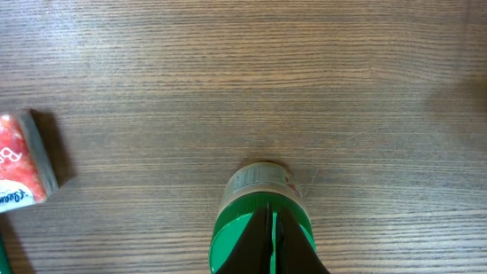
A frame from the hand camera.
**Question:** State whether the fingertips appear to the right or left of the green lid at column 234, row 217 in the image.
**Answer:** right

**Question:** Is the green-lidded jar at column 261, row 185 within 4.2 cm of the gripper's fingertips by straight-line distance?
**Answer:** nope

